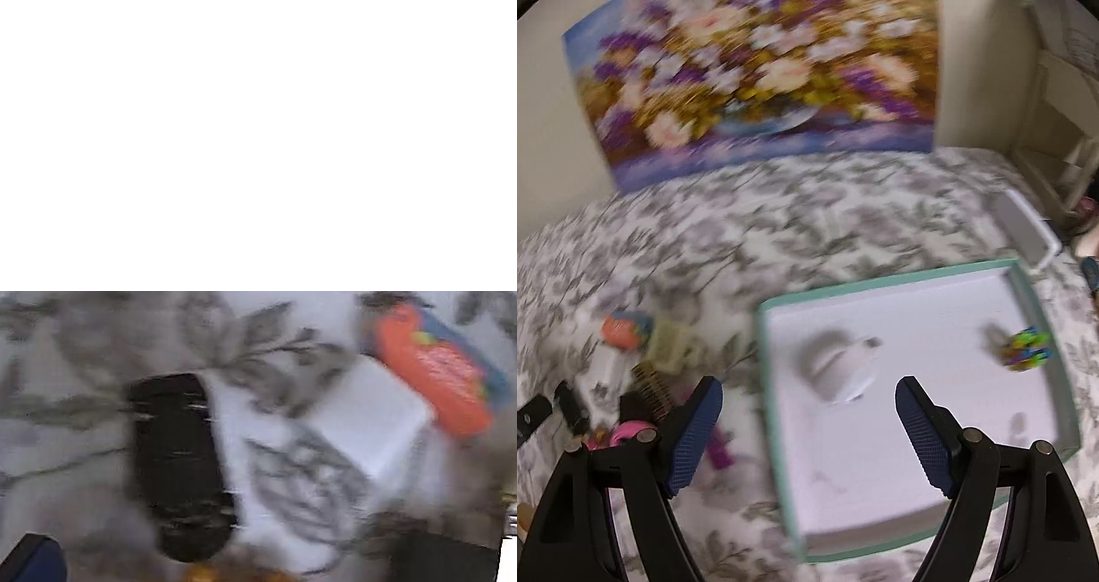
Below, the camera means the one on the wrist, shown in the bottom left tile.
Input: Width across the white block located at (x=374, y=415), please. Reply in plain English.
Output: Close to 4.3 cm.
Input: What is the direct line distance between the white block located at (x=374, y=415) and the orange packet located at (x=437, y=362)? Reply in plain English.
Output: Around 4.4 cm.
